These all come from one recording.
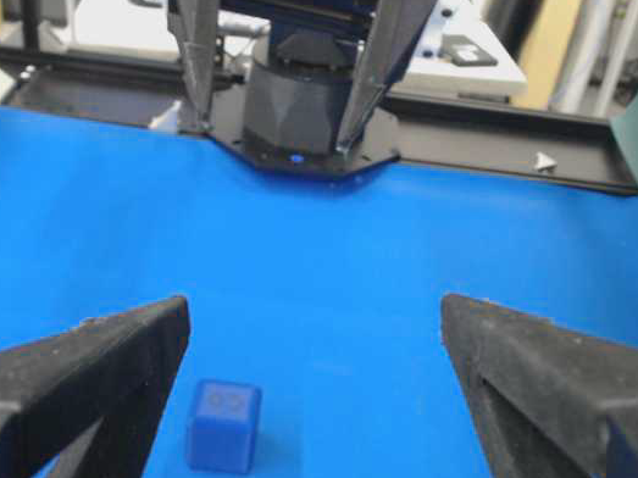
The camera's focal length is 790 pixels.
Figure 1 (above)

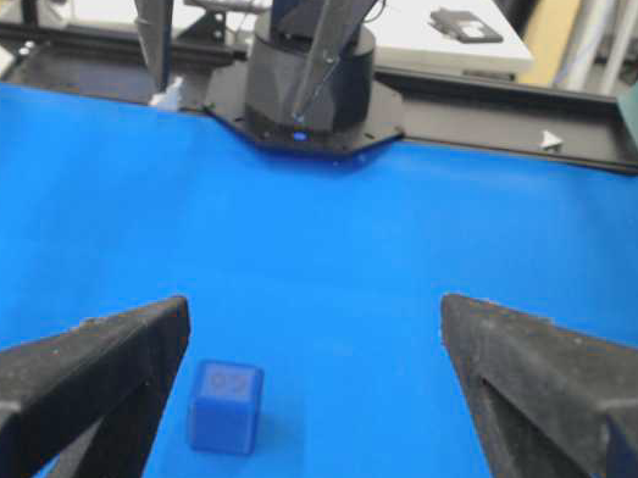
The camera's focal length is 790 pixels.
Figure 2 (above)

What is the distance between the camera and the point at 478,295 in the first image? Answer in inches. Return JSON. {"value_in": 25.6}
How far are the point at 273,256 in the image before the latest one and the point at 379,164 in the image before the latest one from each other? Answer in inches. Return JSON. {"value_in": 7.2}
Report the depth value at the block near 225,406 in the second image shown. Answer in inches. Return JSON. {"value_in": 17.3}
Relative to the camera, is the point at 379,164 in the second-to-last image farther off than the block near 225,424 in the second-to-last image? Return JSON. {"value": true}
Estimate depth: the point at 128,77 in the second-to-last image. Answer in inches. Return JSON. {"value_in": 36.3}
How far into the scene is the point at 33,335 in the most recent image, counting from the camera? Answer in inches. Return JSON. {"value_in": 20.6}
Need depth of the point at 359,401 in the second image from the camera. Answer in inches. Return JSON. {"value_in": 20.3}
